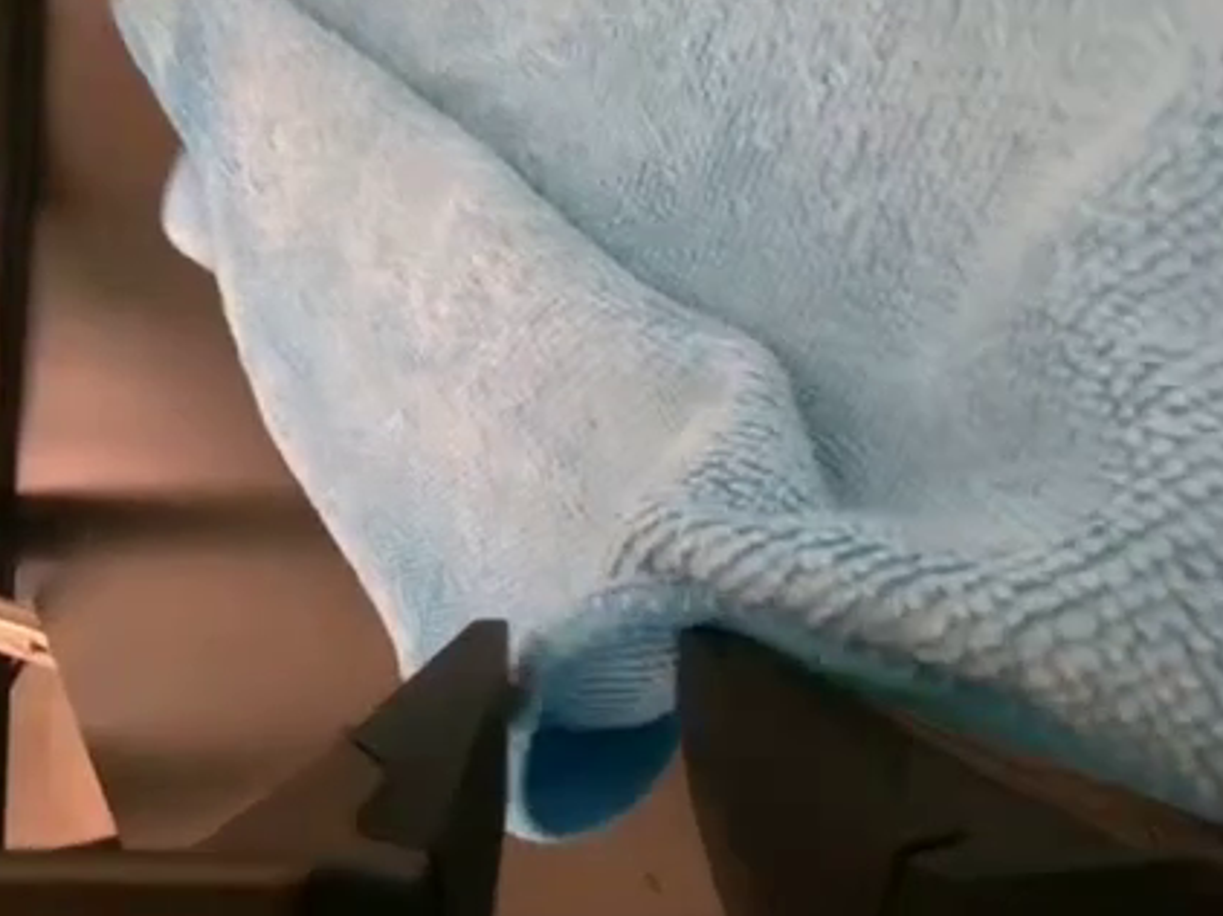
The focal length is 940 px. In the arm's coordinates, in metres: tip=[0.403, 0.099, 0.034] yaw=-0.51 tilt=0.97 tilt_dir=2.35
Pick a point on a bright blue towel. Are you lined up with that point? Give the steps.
Bright blue towel: pixel (827, 302)
Spot straight below the gripper: (590, 654)
Gap right in the picture: about 0.008 m
Gap up in the picture: about 0.041 m
Picture right, in the arm's axes = (cos(yaw), sin(yaw)) = (cos(-0.51), sin(-0.51)) = (0.873, -0.488)
Picture up, in the arm's axes = (-sin(yaw), cos(yaw)) = (0.488, 0.873)
Move = gap right * picture right + gap up * picture up = 0.008 * (0.873, -0.488) + 0.041 * (0.488, 0.873) = (0.027, 0.032) m
New position = tip + move = (0.403, 0.099) + (0.027, 0.032) = (0.430, 0.131) m
Distance to move = sqrt(0.027^2 + 0.032^2) = 0.042 m
Lined up (within 0.02 m)? 0.042 >= 0.02, so no
